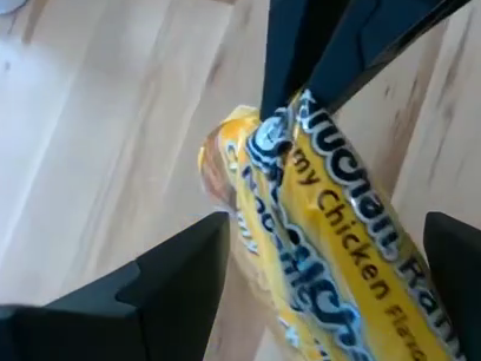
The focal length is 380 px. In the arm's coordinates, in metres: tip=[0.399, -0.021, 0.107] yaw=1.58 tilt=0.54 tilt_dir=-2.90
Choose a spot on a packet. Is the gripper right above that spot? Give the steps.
Packet: pixel (329, 227)
Where the gripper would land: (332, 231)
Error right in the picture: about 0.000 m
Error up in the picture: about 0.001 m
Picture right, in the arm's axes = (cos(yaw), sin(yaw)) = (cos(1.58), sin(1.58)) = (-0.009, 1.000)
Picture up, in the arm's axes = (-sin(yaw), cos(yaw)) = (-1.000, -0.009)
Move = error right * picture right + error up * picture up = 0.000 * (-0.009, 1.000) + 0.001 * (-1.000, -0.009) = (-0.001, 0.000) m
Target = tip + move = (0.399, -0.021) + (-0.001, 0.000) = (0.398, -0.021) m
Length of the move = sqrt((-0.001)^2 + 0.000^2) = 0.001 m
Lined up (within 0.02 m)? 0.001 < 0.02, so yes
